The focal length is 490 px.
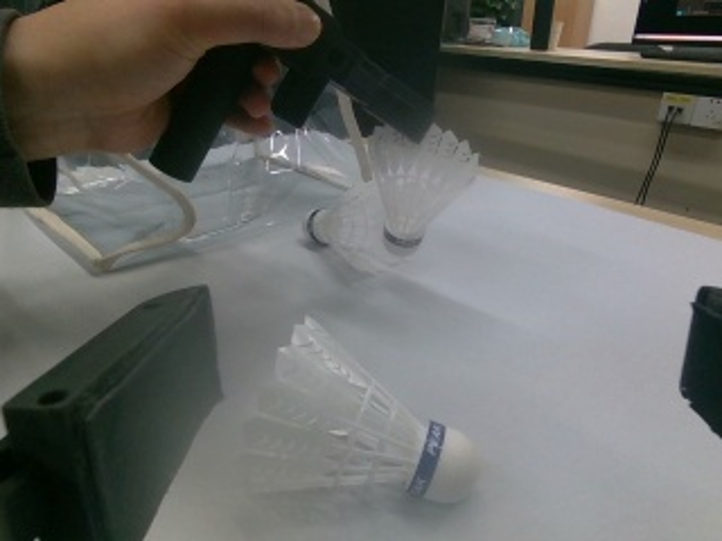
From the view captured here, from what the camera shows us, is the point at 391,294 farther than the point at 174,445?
Yes

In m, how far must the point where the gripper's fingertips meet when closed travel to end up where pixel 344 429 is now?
0.075

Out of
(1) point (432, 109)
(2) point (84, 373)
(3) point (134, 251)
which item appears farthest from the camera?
(3) point (134, 251)

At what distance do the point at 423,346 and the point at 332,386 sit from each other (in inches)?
4.00

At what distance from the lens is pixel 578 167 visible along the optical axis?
1599 mm

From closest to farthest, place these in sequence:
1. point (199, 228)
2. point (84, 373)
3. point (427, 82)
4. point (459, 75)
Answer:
point (84, 373)
point (199, 228)
point (427, 82)
point (459, 75)

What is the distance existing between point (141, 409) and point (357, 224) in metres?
0.265

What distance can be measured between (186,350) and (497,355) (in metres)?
0.202

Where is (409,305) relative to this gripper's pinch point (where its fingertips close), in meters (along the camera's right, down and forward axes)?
(0.011, 0.015, 0.188)

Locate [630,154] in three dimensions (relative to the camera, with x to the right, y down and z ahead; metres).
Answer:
(0.851, -0.368, 1.472)

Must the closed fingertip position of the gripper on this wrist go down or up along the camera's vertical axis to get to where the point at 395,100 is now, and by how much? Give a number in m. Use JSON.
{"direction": "up", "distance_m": 0.096}

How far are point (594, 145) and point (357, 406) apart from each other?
163.6cm

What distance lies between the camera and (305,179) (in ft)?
1.692

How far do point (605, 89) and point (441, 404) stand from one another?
5.150 ft

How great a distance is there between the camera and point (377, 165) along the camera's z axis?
0.949 ft

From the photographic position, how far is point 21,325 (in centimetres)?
28.5

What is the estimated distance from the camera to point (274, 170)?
0.543 m

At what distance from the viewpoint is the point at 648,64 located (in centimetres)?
134.9

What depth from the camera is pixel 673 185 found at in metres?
1.418

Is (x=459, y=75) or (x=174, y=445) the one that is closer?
(x=174, y=445)

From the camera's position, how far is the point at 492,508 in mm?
173

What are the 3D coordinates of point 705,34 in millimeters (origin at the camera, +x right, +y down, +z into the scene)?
(1123, -773, 1494)

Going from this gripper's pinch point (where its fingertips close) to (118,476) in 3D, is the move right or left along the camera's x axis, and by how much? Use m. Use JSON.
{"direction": "left", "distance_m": 0.048}

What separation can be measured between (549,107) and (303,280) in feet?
5.087

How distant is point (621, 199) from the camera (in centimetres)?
153.1

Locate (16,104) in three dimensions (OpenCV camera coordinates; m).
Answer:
(-0.141, -0.069, 0.215)

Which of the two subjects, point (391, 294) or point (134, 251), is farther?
point (134, 251)
